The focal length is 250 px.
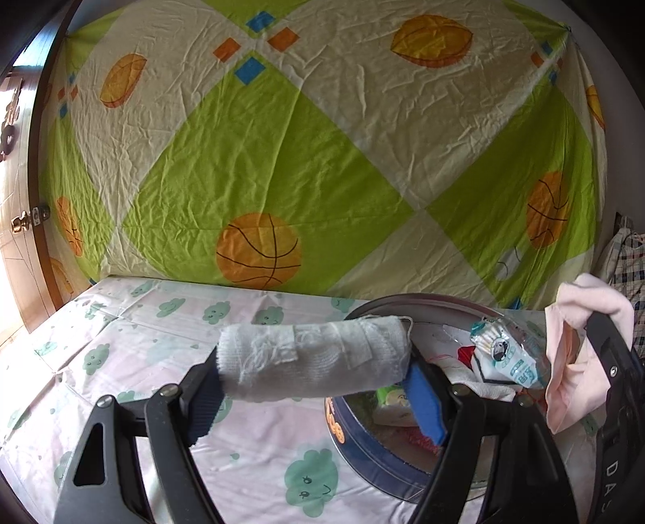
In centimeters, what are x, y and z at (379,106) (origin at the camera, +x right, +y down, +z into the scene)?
(8.8, -23.2, 27.2)

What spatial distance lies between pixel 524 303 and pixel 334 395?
533 millimetres

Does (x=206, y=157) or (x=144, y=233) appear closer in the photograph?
(x=206, y=157)

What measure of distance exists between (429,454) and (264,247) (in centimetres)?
35.0

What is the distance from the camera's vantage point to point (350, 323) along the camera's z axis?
3.99 inches

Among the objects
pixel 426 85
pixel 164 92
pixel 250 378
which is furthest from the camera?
pixel 164 92

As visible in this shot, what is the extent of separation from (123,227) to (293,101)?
0.401 metres

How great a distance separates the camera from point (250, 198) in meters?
0.345

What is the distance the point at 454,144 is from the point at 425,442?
37.5 centimetres

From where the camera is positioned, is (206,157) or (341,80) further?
(206,157)

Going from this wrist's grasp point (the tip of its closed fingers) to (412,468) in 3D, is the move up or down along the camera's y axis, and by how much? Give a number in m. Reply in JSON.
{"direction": "down", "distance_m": 0.083}

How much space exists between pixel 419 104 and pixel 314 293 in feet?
1.177

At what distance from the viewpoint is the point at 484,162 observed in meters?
0.288

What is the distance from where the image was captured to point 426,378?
0.266ft

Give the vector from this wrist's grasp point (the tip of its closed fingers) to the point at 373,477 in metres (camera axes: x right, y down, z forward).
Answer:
(0.045, 0.122, 0.009)

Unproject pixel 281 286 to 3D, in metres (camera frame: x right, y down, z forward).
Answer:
(-0.061, 0.020, 0.435)

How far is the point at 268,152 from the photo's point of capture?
1.027 ft

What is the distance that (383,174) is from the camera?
0.316 metres

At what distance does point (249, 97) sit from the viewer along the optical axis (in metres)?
0.277

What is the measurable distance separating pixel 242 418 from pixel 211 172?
1.099 feet

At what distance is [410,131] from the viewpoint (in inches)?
11.15

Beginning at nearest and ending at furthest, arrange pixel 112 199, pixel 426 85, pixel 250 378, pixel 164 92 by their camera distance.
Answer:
pixel 250 378, pixel 426 85, pixel 164 92, pixel 112 199

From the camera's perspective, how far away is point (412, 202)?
33.3 cm

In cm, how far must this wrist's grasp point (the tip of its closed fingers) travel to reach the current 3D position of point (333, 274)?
28.8

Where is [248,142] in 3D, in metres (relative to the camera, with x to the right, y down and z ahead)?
(-0.095, -0.190, 0.307)

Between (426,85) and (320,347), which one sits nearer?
(320,347)

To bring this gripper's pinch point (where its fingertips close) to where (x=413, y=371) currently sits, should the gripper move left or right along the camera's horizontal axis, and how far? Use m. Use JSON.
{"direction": "right", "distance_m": 0.040}
